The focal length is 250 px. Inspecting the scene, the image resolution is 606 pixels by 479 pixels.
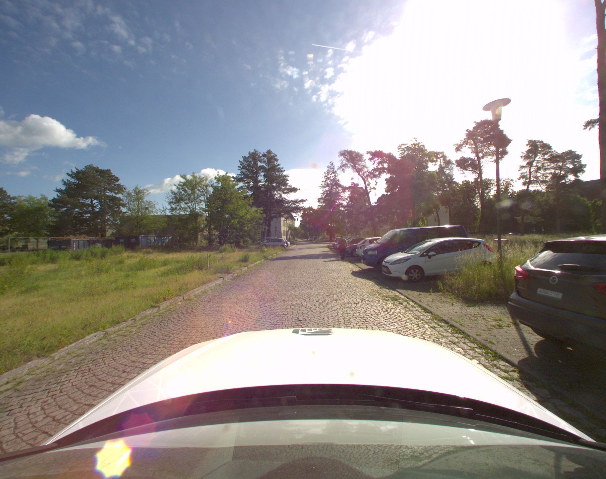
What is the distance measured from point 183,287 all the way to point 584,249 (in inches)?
341

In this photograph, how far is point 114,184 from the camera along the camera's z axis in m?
62.7

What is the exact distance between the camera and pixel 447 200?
2438 inches

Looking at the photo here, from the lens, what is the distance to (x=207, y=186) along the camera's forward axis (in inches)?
1241

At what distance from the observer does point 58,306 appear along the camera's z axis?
612 centimetres

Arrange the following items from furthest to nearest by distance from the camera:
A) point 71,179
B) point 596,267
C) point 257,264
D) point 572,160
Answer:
point 71,179
point 572,160
point 257,264
point 596,267

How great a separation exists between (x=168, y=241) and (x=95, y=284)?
83.7ft

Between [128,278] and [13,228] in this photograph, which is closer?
[128,278]

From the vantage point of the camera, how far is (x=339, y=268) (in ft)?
39.8

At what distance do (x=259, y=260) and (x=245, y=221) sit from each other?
61.6 ft

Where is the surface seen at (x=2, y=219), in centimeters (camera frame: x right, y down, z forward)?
(-7120, -458, 6016)

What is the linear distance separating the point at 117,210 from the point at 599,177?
8169 cm

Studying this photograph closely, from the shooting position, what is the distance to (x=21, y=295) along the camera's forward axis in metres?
7.49

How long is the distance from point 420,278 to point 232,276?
7.62 m

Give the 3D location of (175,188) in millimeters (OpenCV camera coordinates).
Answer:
(-15943, -6317, 31164)

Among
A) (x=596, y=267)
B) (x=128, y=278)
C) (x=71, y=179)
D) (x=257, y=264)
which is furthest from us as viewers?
(x=71, y=179)

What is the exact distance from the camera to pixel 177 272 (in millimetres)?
9905

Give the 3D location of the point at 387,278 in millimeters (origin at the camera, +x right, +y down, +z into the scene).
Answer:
(3186, 1439, 9220)

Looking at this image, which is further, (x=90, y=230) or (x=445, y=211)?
(x=445, y=211)

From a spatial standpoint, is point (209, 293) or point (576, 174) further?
point (576, 174)

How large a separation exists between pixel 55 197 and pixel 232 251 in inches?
1922

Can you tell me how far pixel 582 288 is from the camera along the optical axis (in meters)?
2.59

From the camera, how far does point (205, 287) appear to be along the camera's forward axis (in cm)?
821
